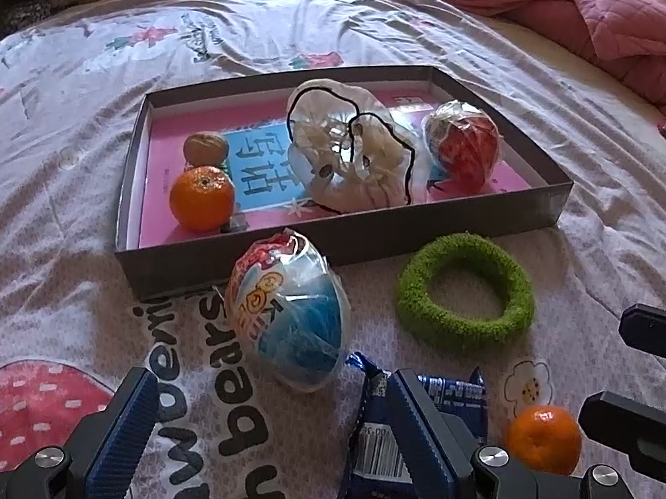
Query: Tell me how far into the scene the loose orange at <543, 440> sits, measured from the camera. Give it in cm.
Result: 13.3 cm
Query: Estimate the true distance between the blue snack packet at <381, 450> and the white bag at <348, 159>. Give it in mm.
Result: 174 mm
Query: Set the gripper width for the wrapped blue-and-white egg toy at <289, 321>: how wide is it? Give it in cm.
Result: 4.5 cm
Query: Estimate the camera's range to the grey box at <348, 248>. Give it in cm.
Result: 22.5 cm
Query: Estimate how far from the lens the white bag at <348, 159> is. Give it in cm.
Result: 24.8 cm
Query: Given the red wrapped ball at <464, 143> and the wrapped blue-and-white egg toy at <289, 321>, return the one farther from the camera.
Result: the red wrapped ball
